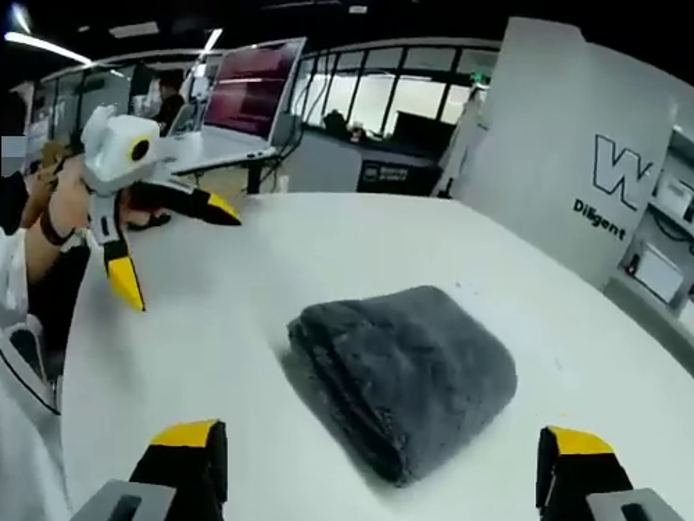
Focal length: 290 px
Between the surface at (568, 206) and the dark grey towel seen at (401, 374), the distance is 2653 mm.
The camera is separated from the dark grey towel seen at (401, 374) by 210 mm.
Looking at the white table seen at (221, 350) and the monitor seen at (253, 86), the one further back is the monitor.
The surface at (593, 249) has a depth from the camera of 1843 mm.
